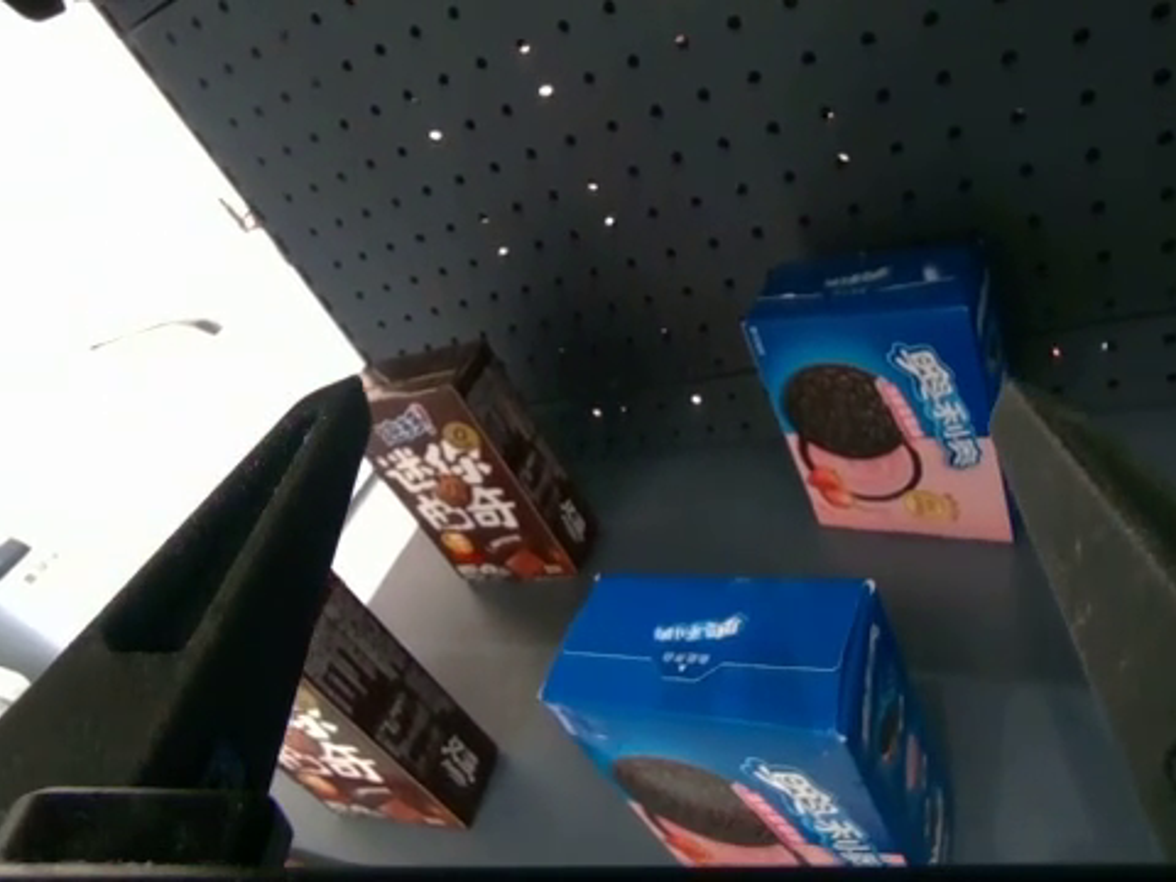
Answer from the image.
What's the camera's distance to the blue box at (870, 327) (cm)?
The blue box at (870, 327) sits 32.3 centimeters from the camera.

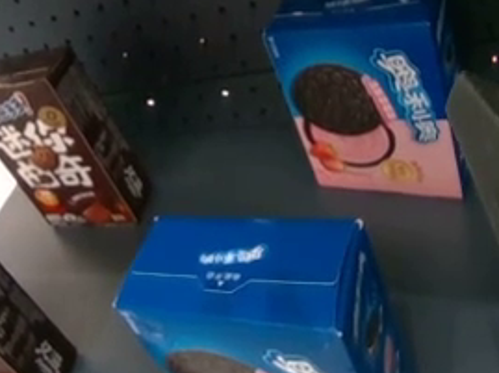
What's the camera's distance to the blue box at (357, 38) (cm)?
The blue box at (357, 38) sits 33.1 centimeters from the camera.

